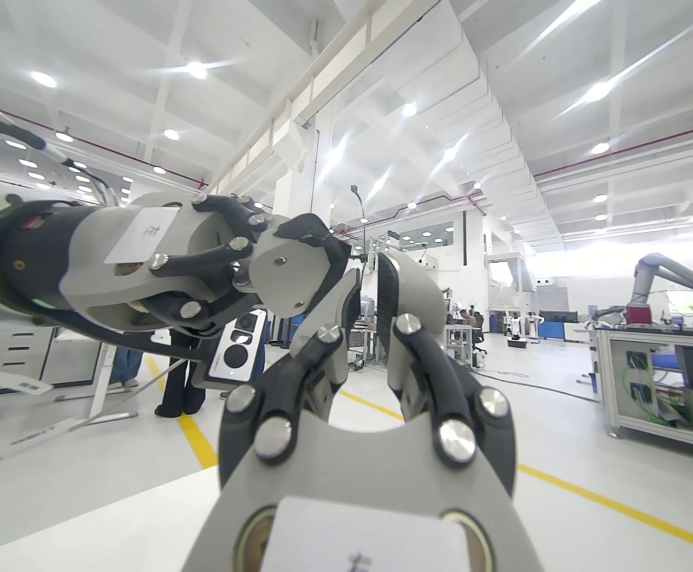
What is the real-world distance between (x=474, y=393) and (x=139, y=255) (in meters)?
0.148

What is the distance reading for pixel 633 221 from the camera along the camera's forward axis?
5.608m

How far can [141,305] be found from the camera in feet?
0.373

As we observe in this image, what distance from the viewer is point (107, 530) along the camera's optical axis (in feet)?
1.016

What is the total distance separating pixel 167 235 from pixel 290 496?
12.4 centimetres

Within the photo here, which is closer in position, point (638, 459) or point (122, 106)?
point (638, 459)

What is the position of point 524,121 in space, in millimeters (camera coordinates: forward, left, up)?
(3742, -2437, 2278)

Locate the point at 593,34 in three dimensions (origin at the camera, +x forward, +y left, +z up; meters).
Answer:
(2.687, -2.541, 2.615)

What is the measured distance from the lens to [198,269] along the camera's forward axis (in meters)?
0.105

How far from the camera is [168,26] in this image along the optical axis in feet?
9.455

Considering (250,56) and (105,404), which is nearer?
(105,404)

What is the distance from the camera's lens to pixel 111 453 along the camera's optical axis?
1.522m

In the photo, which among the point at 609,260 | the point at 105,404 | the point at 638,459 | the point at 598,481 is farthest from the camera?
the point at 609,260

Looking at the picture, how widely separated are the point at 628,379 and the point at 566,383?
166.0cm

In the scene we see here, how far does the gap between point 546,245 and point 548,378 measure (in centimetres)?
416.6

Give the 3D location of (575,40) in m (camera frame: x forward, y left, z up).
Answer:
(2.759, -2.388, 2.607)

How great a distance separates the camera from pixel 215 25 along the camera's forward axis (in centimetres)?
286.7

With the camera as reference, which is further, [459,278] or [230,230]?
[459,278]

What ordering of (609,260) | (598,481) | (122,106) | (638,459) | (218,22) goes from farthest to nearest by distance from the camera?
(609,260), (122,106), (218,22), (638,459), (598,481)

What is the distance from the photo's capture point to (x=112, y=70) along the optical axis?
132.92 inches

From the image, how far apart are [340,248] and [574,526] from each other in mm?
1887

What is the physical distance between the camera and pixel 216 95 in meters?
3.689

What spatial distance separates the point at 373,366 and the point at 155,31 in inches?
213.39
